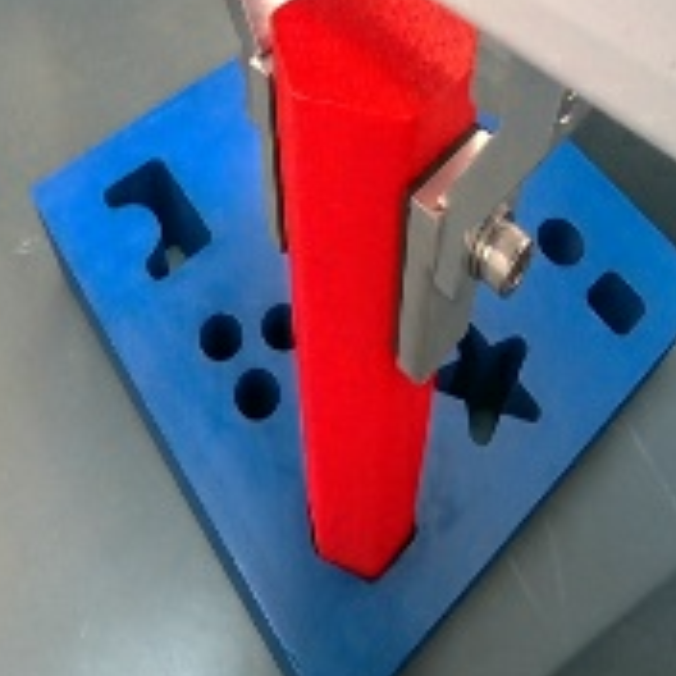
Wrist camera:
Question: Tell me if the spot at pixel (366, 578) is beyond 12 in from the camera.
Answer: no

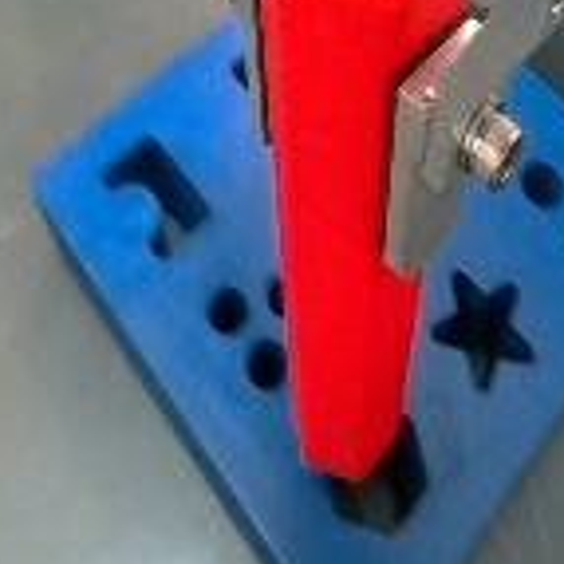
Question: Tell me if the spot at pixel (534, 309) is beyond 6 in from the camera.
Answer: yes

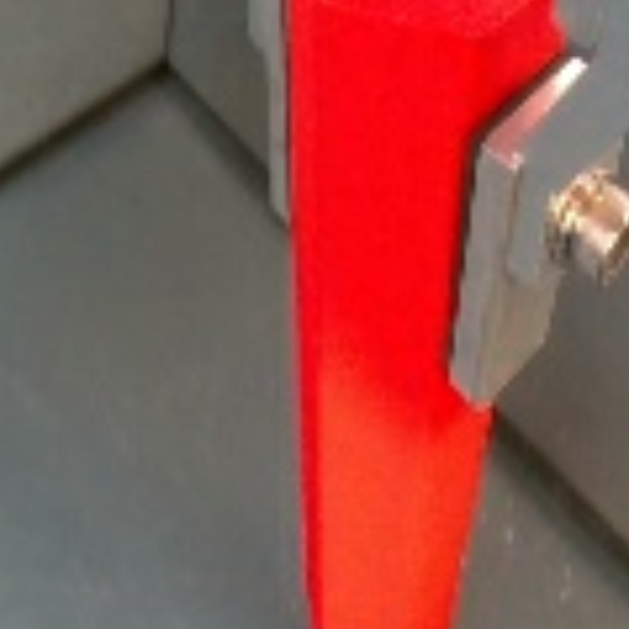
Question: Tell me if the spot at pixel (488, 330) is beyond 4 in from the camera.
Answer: yes

